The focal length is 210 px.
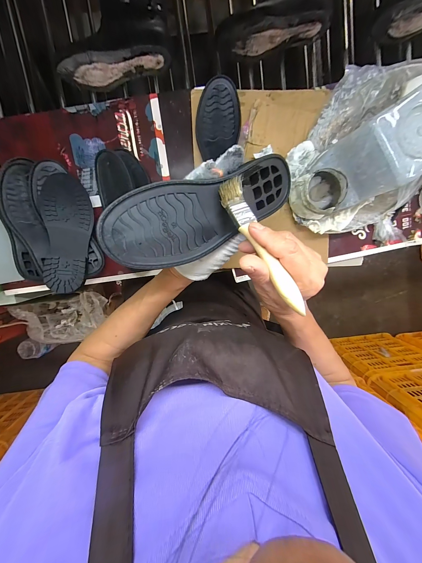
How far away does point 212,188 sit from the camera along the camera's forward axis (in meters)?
0.213

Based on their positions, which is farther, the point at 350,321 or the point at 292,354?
the point at 350,321

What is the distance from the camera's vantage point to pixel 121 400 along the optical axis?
0.192m

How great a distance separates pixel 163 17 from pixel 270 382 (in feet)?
2.019

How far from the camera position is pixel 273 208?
24.9 centimetres

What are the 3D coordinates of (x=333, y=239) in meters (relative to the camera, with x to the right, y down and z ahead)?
(0.248, -0.084, 0.429)

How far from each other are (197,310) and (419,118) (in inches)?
16.31

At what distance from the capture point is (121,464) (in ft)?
0.498

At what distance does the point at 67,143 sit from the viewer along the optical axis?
0.404 metres

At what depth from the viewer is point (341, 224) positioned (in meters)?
0.393

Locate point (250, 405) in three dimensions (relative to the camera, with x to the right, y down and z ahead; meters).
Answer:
(0.036, 0.114, 0.196)

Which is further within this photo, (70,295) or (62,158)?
(70,295)

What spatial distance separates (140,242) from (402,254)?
63.10 inches

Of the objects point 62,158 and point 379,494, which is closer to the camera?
point 379,494

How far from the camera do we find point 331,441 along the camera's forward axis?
18.0 centimetres

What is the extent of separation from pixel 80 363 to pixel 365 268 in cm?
148.1

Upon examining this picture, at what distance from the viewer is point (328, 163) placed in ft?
1.171

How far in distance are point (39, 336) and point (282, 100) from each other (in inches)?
50.44

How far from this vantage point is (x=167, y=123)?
39.5 cm

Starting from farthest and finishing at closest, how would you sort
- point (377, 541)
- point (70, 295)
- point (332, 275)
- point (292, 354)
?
point (332, 275) → point (70, 295) → point (292, 354) → point (377, 541)

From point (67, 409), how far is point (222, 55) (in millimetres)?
640

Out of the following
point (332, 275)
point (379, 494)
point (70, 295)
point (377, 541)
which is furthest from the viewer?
point (332, 275)

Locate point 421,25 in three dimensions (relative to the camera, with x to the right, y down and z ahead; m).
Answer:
(0.386, -0.469, 0.389)
